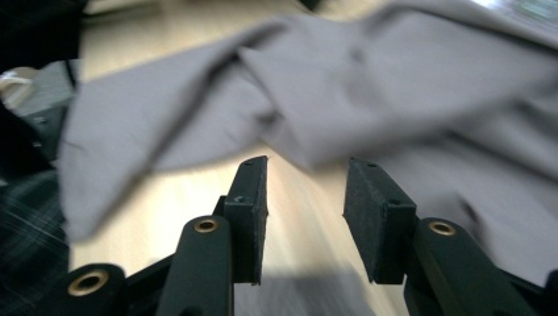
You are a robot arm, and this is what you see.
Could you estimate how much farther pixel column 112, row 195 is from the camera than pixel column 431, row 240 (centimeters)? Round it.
13 centimetres

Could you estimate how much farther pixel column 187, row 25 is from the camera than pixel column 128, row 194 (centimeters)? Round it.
11 centimetres

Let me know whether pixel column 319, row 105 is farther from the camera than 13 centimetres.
Yes

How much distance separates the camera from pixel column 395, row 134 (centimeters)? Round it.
17 centimetres

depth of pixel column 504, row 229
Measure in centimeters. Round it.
15 centimetres

